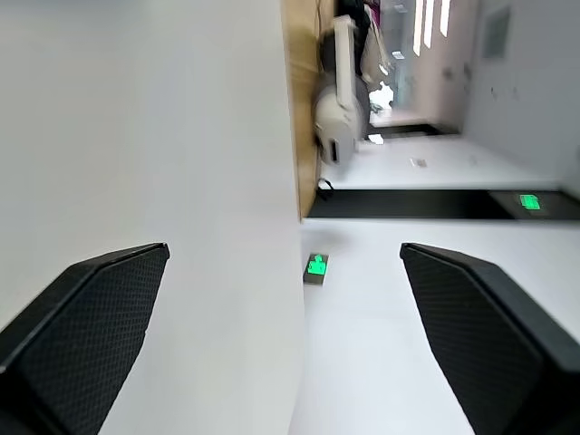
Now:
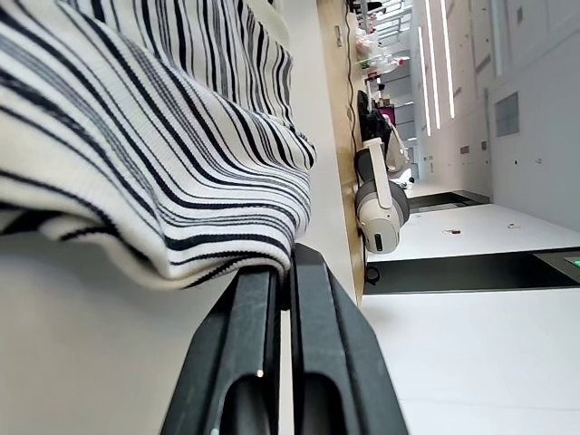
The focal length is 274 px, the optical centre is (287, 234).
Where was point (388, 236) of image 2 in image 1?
[345, 145]
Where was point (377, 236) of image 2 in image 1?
[333, 143]
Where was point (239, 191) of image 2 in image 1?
out of view
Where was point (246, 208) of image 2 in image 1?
out of view
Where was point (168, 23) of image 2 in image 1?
out of view
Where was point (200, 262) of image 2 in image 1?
out of view
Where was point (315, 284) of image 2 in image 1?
moved
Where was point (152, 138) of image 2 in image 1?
out of view
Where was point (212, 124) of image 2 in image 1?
out of view
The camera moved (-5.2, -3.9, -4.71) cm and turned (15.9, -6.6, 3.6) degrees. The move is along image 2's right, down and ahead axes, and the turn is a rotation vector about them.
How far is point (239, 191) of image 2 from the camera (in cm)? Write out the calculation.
Match in image 1: out of view, so can't triangulate
Depth by eye ≈ 10.7 cm
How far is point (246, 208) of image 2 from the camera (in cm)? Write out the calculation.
Match in image 1: out of view, so can't triangulate
Depth by eye ≈ 9.8 cm
